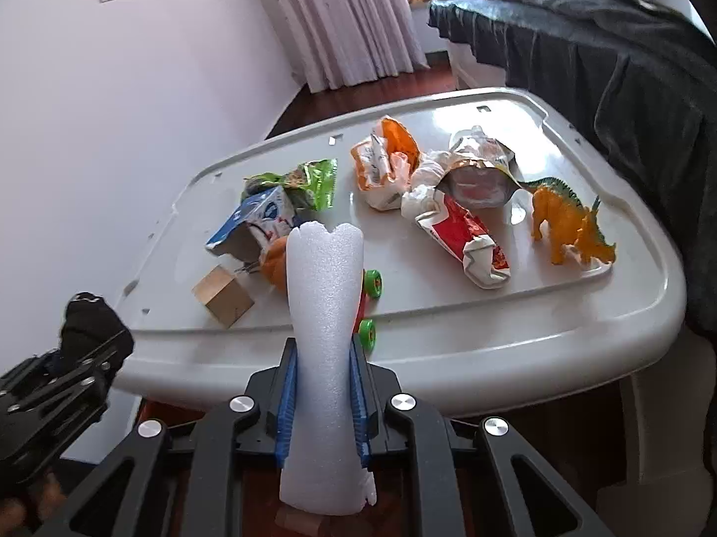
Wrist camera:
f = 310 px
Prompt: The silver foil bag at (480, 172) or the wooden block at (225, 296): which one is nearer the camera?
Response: The silver foil bag is closer.

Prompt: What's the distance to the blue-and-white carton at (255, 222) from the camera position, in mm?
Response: 248mm.

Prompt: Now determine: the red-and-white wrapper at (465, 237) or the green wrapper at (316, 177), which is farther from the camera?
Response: The green wrapper, I'd say.

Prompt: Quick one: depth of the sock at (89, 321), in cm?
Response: I'd estimate 15.9cm.

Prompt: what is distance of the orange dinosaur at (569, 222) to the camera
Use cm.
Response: It's about 15.3cm away.

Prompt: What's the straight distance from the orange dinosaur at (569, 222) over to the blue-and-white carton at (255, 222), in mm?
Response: About 241mm apart.

